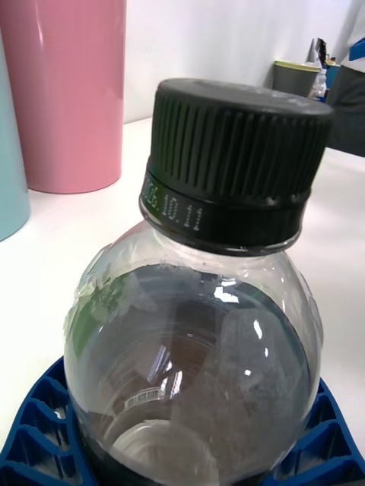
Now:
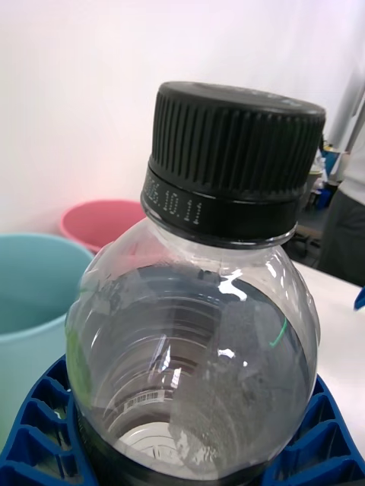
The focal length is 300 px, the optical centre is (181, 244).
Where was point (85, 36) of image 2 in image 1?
out of view
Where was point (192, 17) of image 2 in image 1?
out of view
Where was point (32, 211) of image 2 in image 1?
out of view
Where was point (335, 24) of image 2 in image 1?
out of view
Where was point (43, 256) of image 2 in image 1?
out of view
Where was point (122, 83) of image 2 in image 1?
out of view
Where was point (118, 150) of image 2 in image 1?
out of view
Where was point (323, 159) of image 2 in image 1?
[324, 71]
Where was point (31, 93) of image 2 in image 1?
out of view
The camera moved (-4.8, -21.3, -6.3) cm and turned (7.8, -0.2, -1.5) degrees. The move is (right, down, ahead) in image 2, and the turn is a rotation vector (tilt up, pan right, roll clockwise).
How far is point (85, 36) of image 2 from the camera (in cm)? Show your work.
In image 1: out of view, so can't triangulate
Estimated depth ~ 38.8 cm
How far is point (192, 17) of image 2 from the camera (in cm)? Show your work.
In image 1: out of view, so can't triangulate
Estimated depth ~ 55.2 cm
